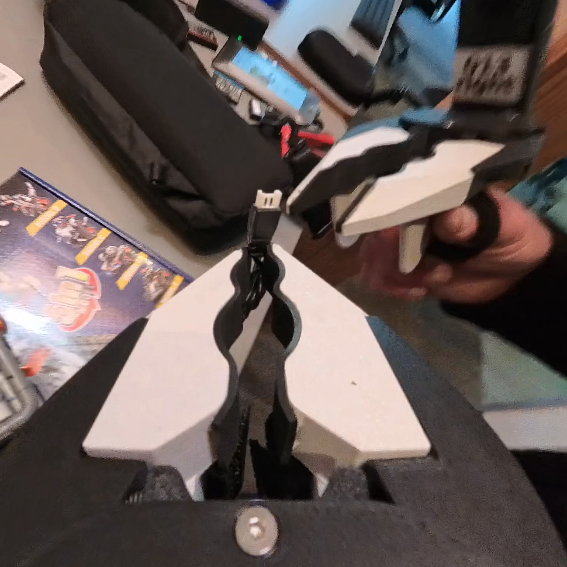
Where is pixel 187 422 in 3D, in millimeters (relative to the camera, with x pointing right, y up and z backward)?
(-19, -27, -66)

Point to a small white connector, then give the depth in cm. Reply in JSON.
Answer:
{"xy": [268, 197], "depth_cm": 11.9}

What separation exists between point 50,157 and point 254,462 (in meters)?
0.509

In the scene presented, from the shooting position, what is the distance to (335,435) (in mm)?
66

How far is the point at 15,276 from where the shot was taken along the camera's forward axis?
280 mm

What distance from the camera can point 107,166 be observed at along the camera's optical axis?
16.95 inches

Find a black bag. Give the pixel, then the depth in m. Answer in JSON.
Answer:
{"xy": [130, 85], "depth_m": 0.390}

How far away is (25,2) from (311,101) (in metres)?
0.473

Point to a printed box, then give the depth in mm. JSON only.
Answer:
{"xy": [75, 266], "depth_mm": 309}

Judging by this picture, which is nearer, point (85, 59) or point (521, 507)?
point (521, 507)

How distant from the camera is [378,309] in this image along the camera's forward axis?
177.6 centimetres

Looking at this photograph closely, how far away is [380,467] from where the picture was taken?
62 mm

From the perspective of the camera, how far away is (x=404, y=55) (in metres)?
3.253

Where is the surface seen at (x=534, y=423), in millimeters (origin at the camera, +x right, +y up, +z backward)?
(1028, -584, -1537)

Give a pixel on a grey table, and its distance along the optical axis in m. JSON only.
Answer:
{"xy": [12, 17], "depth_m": 0.436}

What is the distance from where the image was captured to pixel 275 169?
1.503 ft

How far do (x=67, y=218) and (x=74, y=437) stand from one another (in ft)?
1.063

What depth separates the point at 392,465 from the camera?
0.062m

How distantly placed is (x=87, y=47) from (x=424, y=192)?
0.433m
